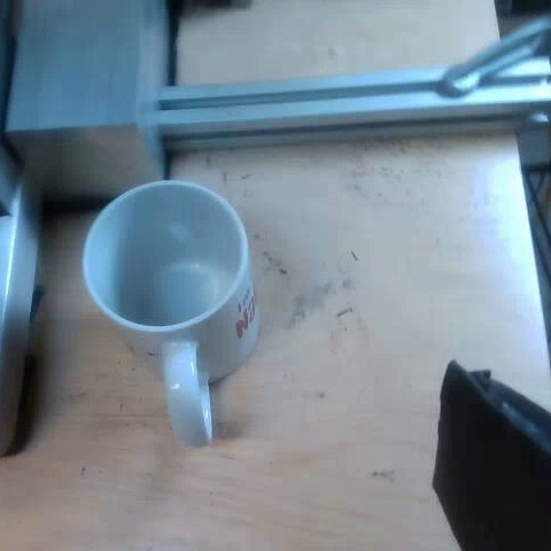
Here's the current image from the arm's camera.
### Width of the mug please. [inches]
It's about 2.9 inches across.

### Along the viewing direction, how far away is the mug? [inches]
The mug sits about 15.8 inches away.

